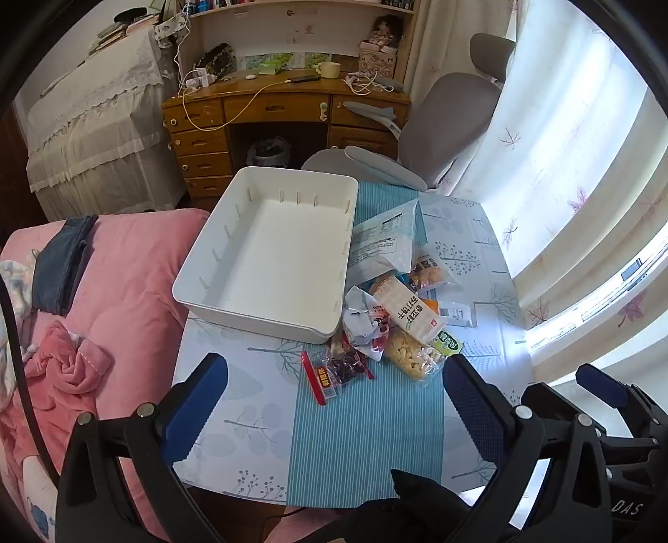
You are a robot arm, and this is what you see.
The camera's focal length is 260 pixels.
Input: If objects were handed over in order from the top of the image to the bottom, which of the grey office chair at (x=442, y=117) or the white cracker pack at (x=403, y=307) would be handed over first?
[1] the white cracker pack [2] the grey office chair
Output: 2
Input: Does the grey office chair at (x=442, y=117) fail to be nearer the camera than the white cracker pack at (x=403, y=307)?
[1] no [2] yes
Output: 2
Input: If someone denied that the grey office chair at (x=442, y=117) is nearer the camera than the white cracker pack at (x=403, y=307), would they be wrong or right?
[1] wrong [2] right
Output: 2
